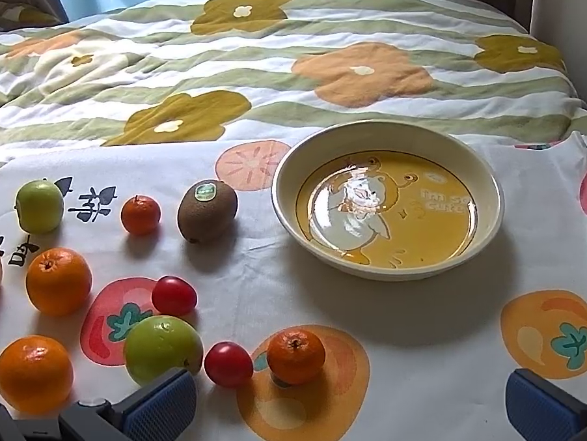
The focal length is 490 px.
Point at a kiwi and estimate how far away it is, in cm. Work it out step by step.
Position in the image: (207, 210)
Edge pixels: (177, 212), (237, 212)
Size in the image = 237 − 177 = 60 px
True size ≈ 5.2 cm
Depth = focal length × true size ÷ size in the image = 490 × 5.2 ÷ 60 = 42.5 cm
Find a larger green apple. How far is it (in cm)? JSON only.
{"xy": [163, 350], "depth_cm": 29.3}
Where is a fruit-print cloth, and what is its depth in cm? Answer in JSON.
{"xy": [406, 412], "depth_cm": 31.5}
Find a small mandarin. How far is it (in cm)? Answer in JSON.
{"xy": [140, 214], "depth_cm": 40.3}
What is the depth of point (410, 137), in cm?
47.5
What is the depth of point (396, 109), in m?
0.883
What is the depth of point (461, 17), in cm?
119.0
